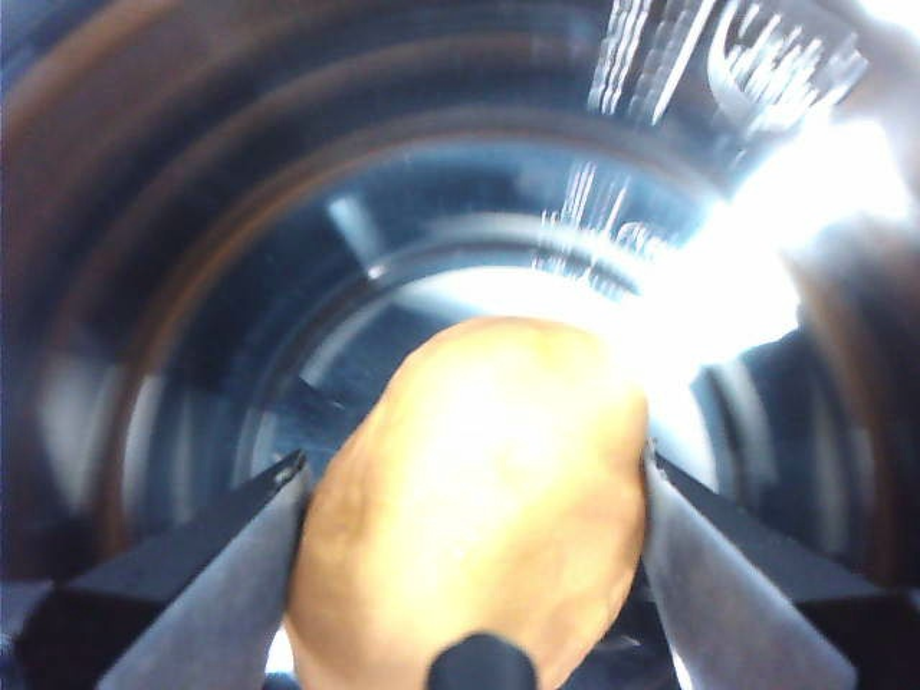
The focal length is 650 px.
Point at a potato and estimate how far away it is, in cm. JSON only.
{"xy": [480, 506], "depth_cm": 10.7}
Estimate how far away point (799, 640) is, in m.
0.08
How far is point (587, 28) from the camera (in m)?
0.13
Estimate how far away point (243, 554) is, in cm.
10.2
